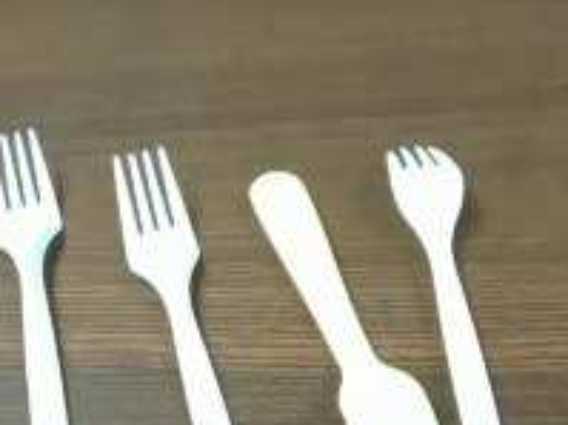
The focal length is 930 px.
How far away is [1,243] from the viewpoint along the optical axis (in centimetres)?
36.0

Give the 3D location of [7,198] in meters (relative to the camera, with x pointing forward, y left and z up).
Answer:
(0.381, 0.115, 0.006)

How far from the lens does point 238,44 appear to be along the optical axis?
1.533 feet

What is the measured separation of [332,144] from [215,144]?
0.051 metres

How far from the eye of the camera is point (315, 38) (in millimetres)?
465

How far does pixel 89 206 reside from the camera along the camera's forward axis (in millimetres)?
377

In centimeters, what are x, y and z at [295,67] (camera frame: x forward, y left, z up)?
(44.8, -0.5, 7.1)

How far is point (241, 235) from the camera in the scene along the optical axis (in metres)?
0.360

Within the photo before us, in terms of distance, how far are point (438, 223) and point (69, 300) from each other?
13.9 centimetres

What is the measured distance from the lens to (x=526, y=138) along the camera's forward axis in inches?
15.52

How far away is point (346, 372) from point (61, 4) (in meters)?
0.304

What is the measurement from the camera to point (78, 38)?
0.479 metres

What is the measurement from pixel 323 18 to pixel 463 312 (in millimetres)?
212

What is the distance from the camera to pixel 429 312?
32.5 centimetres

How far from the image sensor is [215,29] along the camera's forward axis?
18.84 inches

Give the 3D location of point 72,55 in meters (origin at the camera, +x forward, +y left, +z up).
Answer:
(0.467, 0.108, 0.081)

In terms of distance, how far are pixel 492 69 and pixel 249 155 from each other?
0.126 meters

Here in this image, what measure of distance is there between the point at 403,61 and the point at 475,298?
15.4 centimetres
